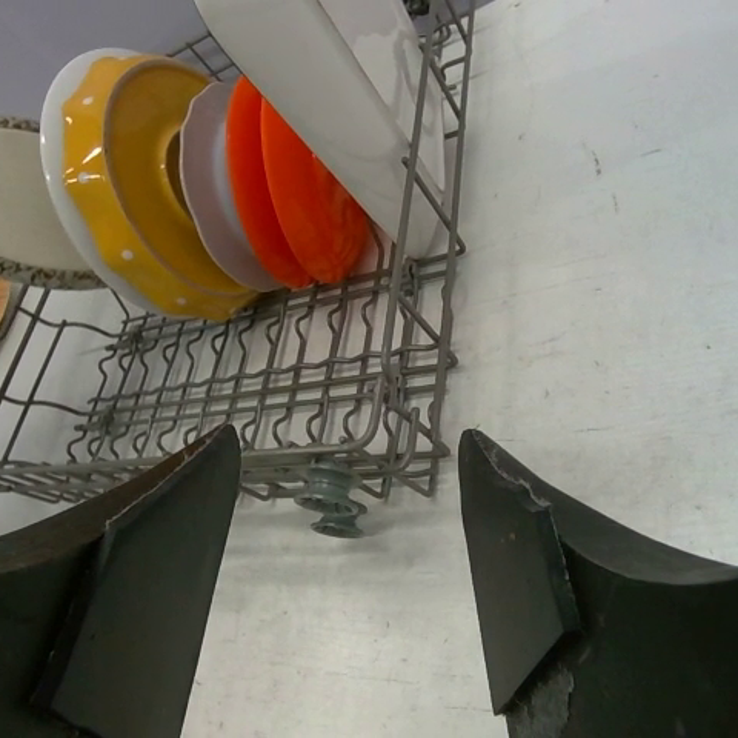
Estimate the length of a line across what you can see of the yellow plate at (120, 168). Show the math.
True size ≈ 16.8 cm
Opposite edges: (118, 58), (176, 313)
Size in pixels = √((176 - 118)² + (313 - 58)²) = 262 px
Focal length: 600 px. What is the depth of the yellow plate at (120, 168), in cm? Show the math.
Depth = focal length · true size / size in pixels = 600 · 16.8 / 262 = 38.5 cm
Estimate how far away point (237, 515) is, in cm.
41.0
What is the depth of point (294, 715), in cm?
32.5
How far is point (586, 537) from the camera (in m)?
0.082
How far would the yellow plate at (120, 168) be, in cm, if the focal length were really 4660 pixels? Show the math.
Depth = focal length · true size / size in pixels = 4660 · 16.8 / 262 = 298.8 cm
